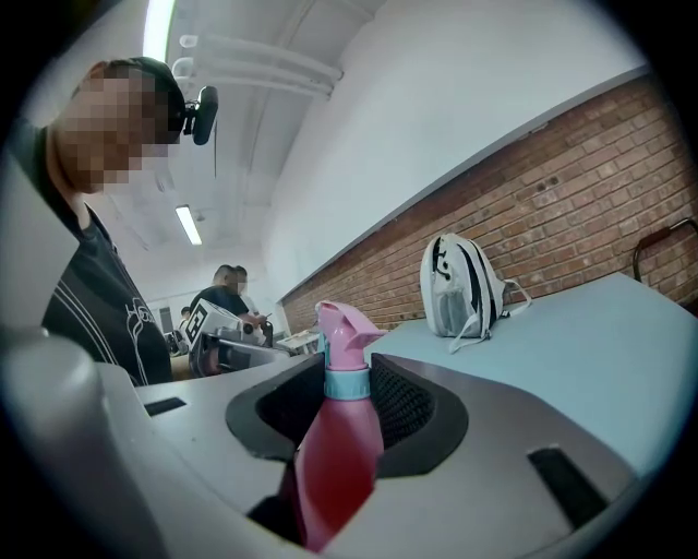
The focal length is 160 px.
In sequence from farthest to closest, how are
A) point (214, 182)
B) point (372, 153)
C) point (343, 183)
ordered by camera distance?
1. point (214, 182)
2. point (343, 183)
3. point (372, 153)

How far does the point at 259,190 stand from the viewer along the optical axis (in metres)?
2.328

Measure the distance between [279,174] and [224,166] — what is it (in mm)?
812

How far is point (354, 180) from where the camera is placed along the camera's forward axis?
1.052 metres

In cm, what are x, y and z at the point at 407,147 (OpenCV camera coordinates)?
(30.9, -68.2, 71.3)

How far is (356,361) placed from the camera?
3.82 inches

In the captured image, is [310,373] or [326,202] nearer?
[310,373]

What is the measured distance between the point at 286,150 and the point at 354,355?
2566 mm

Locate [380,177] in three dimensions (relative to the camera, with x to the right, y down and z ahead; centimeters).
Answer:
(18.7, -59.6, 88.9)

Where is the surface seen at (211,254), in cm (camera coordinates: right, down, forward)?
(-323.4, -51.9, 319.1)

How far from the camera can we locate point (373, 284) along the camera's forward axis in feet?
4.265

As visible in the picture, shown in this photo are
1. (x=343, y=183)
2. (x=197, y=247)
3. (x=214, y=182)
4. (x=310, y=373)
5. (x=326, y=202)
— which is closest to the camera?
(x=310, y=373)

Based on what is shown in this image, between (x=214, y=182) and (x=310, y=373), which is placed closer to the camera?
(x=310, y=373)

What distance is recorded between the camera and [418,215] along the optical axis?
0.897m

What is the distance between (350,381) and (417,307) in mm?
1030

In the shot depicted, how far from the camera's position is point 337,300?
1780mm

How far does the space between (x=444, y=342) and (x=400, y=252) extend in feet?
2.071

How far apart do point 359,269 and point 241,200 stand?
249.8cm

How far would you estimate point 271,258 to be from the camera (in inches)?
127.97

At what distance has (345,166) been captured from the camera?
1092 millimetres

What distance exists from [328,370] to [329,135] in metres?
1.655

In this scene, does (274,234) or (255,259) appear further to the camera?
(255,259)

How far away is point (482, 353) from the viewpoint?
394 millimetres
